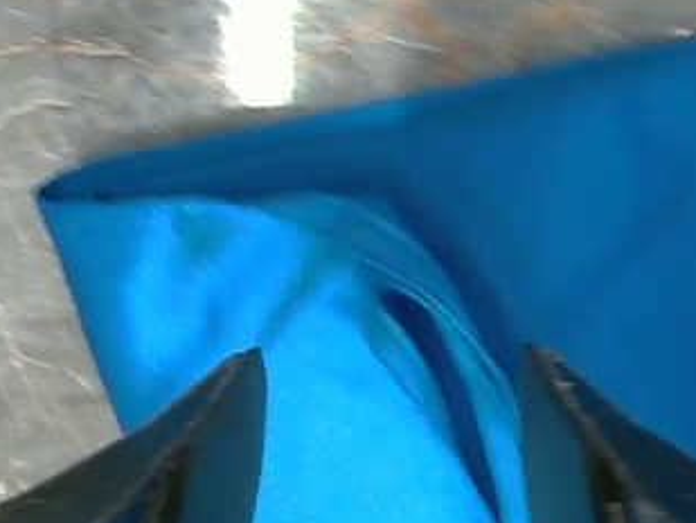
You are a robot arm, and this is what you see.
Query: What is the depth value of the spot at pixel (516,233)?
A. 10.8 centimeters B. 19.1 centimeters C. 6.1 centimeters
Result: B
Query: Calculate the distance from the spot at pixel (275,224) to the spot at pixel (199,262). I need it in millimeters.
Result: 18 millimeters
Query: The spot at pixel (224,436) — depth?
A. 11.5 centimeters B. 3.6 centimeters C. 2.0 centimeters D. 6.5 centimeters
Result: A
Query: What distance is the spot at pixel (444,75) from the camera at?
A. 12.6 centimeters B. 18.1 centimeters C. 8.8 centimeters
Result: B
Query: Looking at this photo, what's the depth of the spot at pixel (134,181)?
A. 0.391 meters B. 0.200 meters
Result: B
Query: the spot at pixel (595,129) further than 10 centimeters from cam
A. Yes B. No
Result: A
